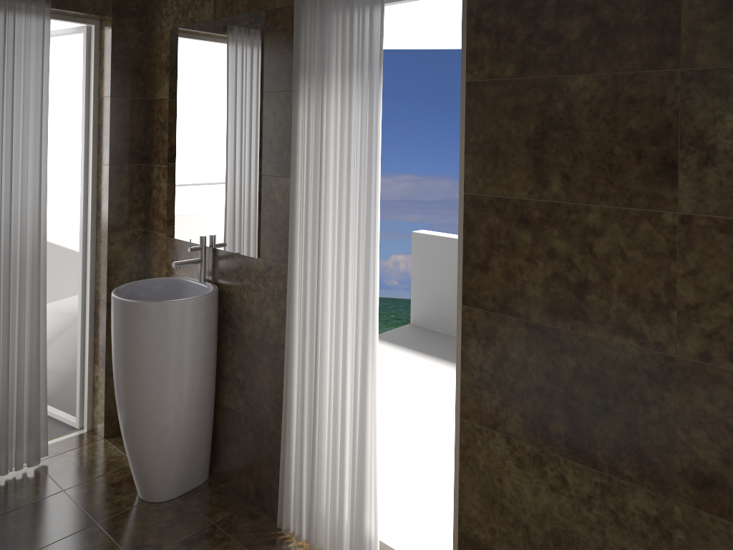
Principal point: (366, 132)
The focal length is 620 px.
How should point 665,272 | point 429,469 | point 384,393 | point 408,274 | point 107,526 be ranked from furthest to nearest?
point 408,274, point 384,393, point 429,469, point 107,526, point 665,272

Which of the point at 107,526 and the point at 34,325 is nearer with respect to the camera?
the point at 107,526

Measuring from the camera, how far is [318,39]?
7.85ft

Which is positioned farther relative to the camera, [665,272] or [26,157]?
[26,157]

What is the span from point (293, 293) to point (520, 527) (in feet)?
3.64

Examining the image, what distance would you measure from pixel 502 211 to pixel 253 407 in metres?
1.55

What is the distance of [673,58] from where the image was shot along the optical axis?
155 cm

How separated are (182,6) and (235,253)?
1279 mm

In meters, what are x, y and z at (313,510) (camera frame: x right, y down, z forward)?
(-0.20, 1.43, 2.35)

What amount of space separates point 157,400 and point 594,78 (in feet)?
7.04

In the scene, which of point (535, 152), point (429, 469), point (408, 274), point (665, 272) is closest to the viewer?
point (665, 272)

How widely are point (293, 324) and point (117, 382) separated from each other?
84 centimetres

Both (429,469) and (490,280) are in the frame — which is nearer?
(490,280)

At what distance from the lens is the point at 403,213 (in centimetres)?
1667

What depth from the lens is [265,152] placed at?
2.66m

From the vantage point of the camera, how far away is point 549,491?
1.76m

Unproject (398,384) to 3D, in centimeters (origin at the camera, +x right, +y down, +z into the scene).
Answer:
(21, 165, 407)

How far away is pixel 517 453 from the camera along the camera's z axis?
6.01 feet

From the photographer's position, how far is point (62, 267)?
3.45m

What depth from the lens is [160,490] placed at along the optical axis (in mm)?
2663

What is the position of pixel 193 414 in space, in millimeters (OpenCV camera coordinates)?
(-746, 1215, 2670)

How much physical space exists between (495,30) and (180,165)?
187 centimetres

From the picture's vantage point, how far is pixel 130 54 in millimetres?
3311
